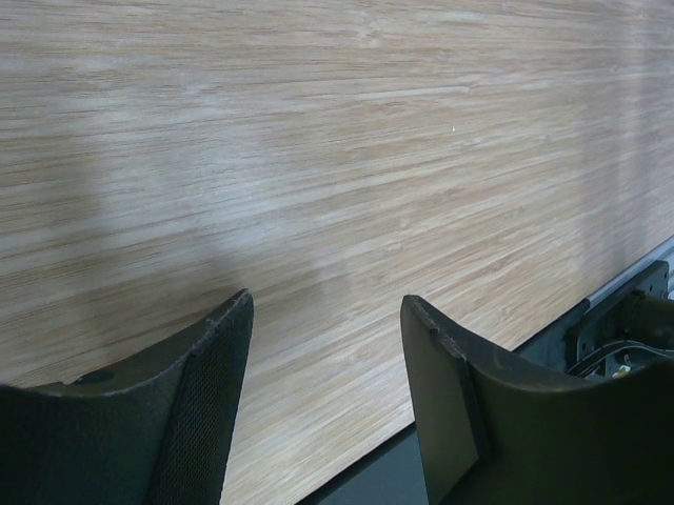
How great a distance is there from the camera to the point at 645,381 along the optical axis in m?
0.040

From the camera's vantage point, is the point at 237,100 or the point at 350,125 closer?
the point at 237,100

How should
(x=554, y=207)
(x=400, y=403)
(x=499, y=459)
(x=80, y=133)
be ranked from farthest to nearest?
(x=554, y=207)
(x=400, y=403)
(x=80, y=133)
(x=499, y=459)

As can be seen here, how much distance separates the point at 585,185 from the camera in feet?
0.998

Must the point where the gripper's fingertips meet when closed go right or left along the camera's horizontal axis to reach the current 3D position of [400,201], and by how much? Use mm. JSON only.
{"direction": "right", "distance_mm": 32}

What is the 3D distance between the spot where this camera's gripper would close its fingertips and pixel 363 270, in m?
0.039

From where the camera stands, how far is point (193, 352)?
3.58 inches

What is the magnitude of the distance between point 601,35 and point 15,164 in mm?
351

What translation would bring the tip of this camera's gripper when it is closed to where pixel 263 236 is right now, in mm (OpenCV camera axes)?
(-24, -25, 3)

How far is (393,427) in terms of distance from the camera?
21.0 centimetres

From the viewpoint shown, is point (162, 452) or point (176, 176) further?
point (176, 176)

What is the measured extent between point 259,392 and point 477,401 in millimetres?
104

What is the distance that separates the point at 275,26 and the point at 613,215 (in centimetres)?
32.6

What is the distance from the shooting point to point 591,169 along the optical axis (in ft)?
1.006

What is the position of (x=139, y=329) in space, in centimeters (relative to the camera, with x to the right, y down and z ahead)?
(-6.3, 2.4, 13.0)

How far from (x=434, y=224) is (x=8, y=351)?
6.83 inches

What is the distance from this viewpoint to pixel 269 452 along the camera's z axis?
16.7cm

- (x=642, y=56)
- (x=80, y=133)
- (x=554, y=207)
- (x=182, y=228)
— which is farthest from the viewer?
(x=642, y=56)

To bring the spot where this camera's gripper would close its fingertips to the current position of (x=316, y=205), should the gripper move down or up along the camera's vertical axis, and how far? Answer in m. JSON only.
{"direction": "up", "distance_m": 0.038}

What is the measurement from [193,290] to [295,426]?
2.96 inches

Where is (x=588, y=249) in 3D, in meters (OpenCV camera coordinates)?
(0.196, -0.004, 0.322)

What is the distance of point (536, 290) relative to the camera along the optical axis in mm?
281

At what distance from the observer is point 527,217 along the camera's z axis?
26.1 centimetres

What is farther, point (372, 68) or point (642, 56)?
point (642, 56)

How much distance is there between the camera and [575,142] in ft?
0.940

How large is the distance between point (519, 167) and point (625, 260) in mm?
204

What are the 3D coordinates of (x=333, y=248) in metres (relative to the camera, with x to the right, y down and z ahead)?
(-0.002, -0.002, 0.172)
